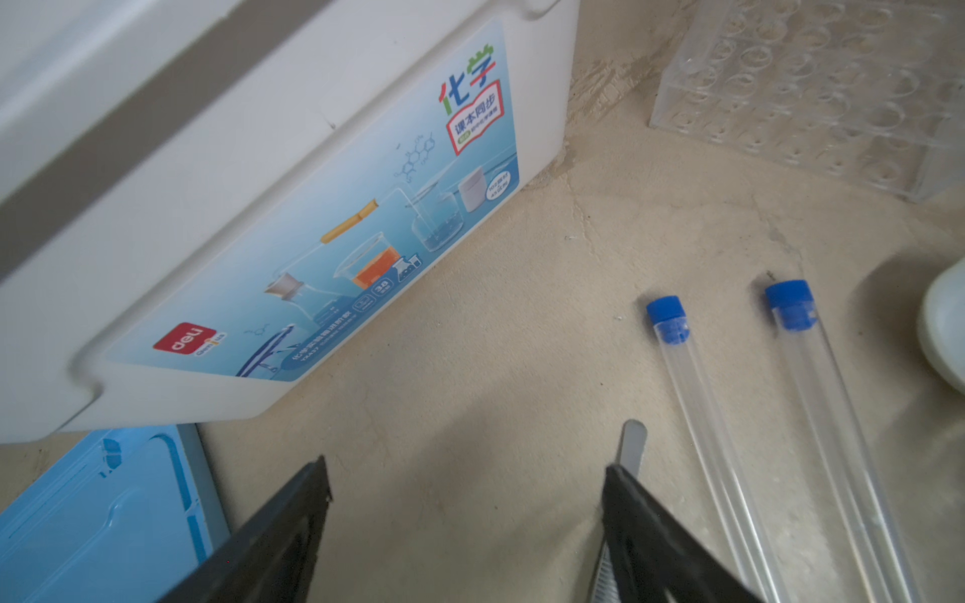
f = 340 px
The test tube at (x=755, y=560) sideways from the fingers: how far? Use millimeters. For the test tube at (x=755, y=560): 122mm right.
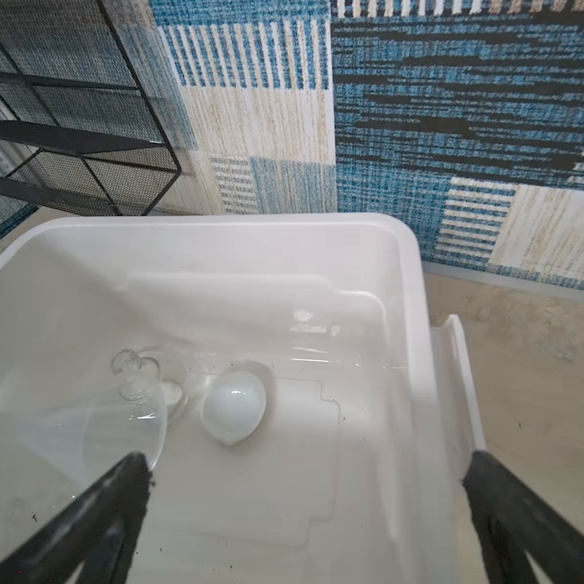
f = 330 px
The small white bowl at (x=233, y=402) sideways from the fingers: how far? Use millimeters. For the small white bowl at (x=233, y=402): 75mm left.
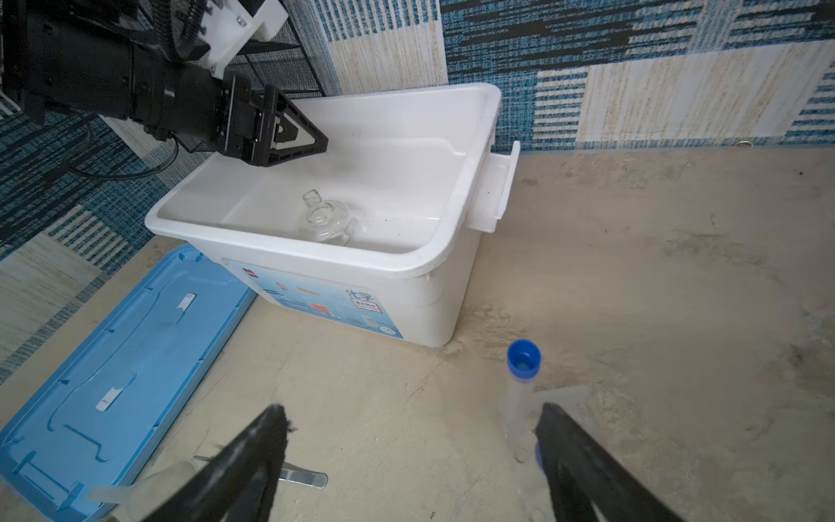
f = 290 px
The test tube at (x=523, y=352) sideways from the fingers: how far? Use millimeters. For the test tube at (x=523, y=352): 56mm right.
